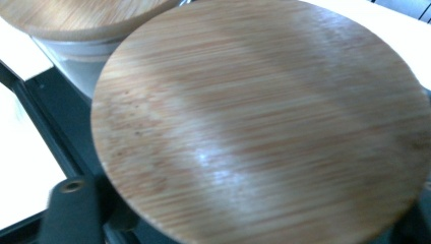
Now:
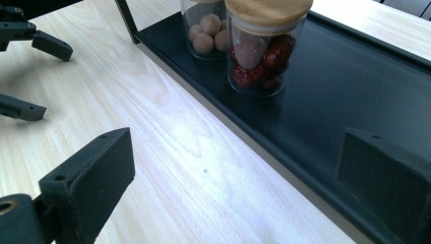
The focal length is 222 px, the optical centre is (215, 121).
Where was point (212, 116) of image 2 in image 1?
out of view
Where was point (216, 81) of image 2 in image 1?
hidden
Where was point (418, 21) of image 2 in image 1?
out of view
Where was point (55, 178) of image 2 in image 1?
on the gripper
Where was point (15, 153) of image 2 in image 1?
out of view
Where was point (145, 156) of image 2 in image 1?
out of view
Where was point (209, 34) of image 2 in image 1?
hidden
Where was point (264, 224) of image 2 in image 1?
out of view
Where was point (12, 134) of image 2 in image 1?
out of view
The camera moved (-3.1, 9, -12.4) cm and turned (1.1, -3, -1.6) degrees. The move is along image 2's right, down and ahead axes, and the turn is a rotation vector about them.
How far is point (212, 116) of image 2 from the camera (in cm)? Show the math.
In image 1: out of view, so can't triangulate
Depth ~ 22.6 cm
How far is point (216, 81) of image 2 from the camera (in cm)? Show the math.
In image 1: hidden, so can't triangulate
Depth ~ 24.1 cm
